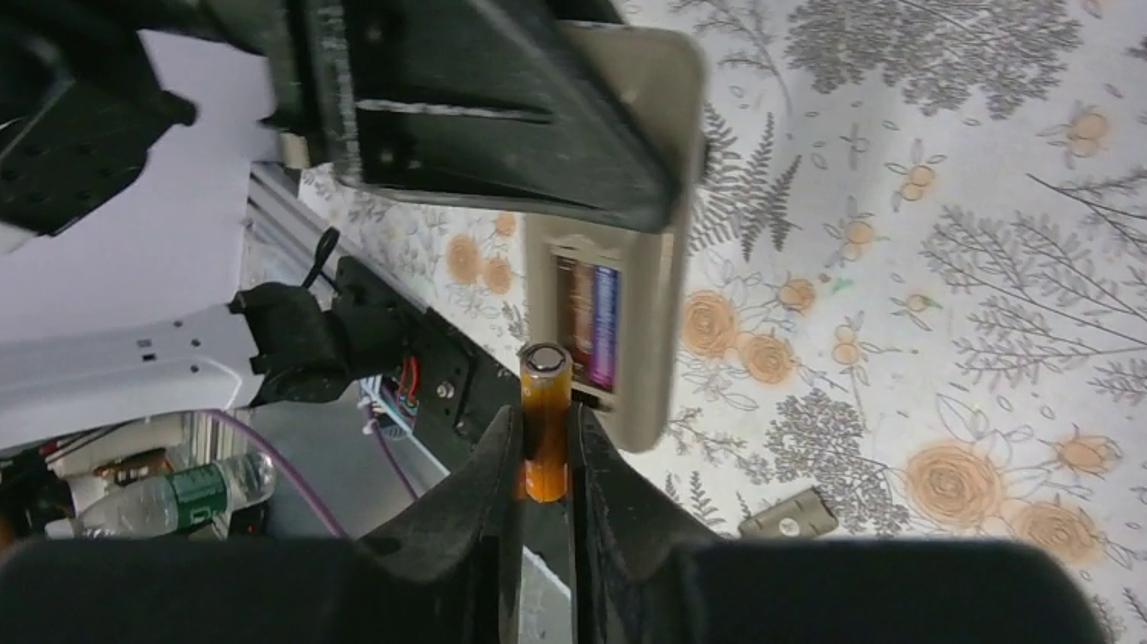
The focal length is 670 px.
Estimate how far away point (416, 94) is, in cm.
16.3
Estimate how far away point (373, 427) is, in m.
0.636
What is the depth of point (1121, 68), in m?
0.251
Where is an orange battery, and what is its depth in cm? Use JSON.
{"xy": [546, 361], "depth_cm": 13.5}
